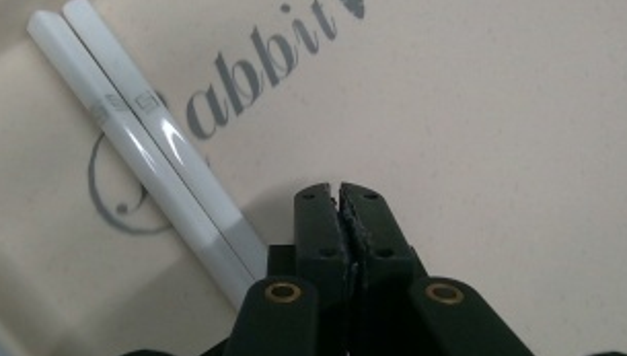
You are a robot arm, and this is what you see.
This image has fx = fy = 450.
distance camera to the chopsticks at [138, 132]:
0.111 m.
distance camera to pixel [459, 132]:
0.132 m.
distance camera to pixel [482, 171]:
0.130 m.
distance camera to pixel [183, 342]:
0.098 m.
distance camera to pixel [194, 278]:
0.103 m.
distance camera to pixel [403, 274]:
0.075 m.
